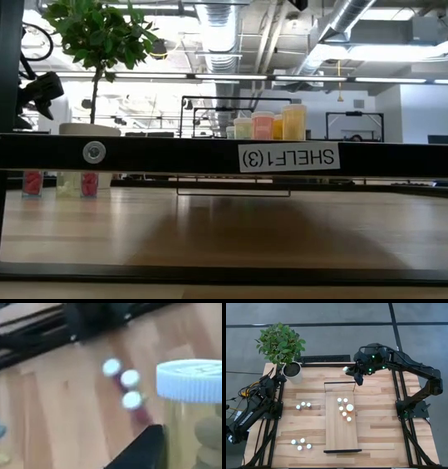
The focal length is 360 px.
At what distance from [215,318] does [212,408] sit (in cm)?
55.6

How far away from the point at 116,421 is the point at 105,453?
5.4 cm

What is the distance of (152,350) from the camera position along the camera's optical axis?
2.029 ft

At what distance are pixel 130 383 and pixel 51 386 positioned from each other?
0.185 m

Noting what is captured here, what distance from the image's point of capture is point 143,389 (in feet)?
1.908

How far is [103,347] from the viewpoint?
66.2 cm

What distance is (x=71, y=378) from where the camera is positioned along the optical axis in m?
0.648

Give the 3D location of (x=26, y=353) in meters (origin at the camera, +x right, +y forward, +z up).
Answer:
(-0.156, 0.706, 0.061)

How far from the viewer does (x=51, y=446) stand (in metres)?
0.583

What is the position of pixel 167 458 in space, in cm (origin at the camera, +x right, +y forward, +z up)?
(1.6, 9.7, -1.9)

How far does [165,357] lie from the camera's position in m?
0.601

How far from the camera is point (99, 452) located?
54.6 centimetres

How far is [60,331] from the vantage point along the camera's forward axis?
0.693m

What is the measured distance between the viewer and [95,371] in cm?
63.6

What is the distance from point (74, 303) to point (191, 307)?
0.686 ft

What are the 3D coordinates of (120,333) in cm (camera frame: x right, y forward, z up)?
(2.0, 66.6, 9.6)

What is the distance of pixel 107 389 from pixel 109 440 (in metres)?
0.094
